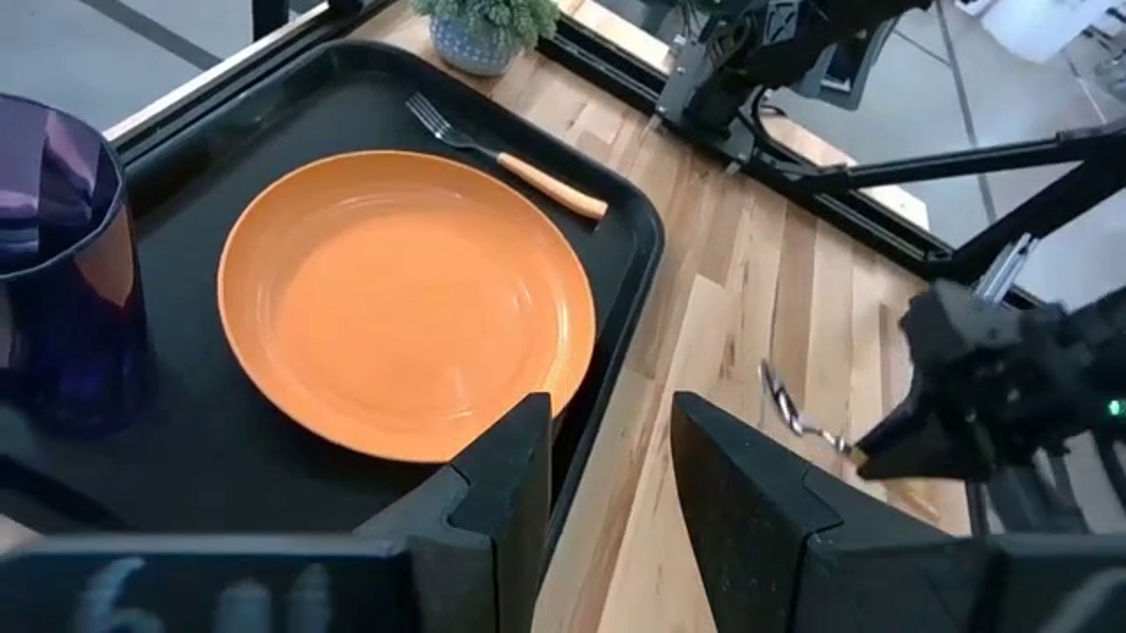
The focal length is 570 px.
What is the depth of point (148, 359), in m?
0.299
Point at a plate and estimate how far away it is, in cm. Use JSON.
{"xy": [409, 305], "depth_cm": 40.9}
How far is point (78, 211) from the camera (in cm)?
23.5
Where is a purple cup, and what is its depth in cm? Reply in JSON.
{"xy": [76, 366], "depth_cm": 24.2}
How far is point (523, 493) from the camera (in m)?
0.070
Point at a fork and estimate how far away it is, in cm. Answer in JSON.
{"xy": [569, 196], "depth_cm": 52.9}
